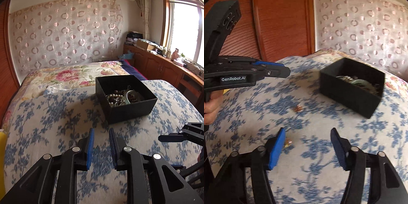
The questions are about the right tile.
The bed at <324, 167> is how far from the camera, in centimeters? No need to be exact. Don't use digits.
eleven centimetres
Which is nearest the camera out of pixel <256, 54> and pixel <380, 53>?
pixel <256, 54>
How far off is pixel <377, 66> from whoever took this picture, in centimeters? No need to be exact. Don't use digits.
one hundred forty-five centimetres
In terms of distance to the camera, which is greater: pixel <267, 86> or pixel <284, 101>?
pixel <267, 86>
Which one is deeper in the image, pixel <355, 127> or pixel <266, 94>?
pixel <266, 94>
